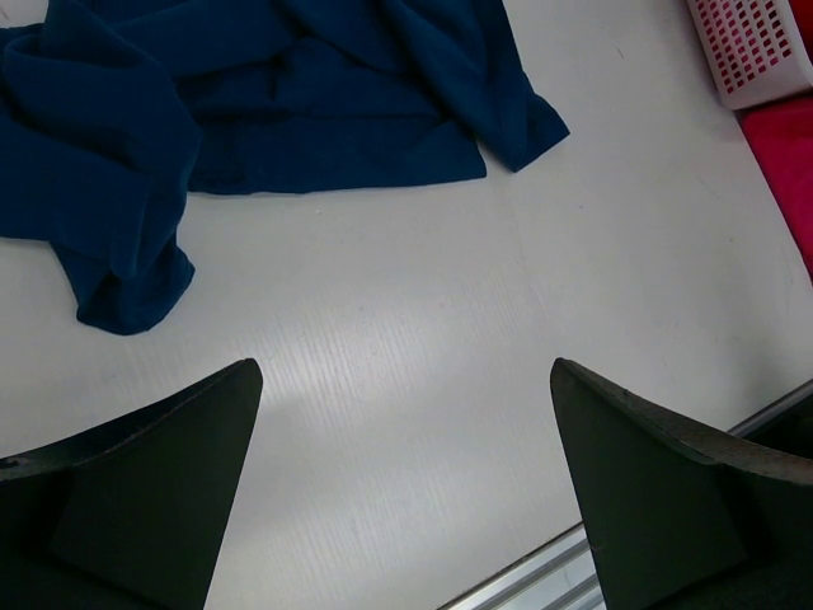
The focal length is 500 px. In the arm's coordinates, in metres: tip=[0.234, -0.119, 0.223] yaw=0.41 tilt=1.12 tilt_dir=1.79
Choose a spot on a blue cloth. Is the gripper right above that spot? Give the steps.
Blue cloth: pixel (142, 102)
Going straight down, the gripper lands at: (293, 394)
Offset right in the image ≈ -0.098 m
Offset up in the image ≈ 0.143 m
Image right, in the arm's axes = (cos(yaw), sin(yaw)) = (cos(0.41), sin(0.41)) = (0.917, 0.399)
Image up, in the arm's axes = (-sin(yaw), cos(yaw)) = (-0.399, 0.917)
Move = offset right × image right + offset up × image up = -0.098 × (0.917, 0.399) + 0.143 × (-0.399, 0.917) = (-0.147, 0.092) m
Goal = tip + move = (0.234, -0.119) + (-0.147, 0.092) = (0.087, -0.027) m
Distance to move = √((-0.147)² + 0.092²) = 0.173 m
Lined up (within 0.02 m)? 0.173 ≥ 0.02, so no
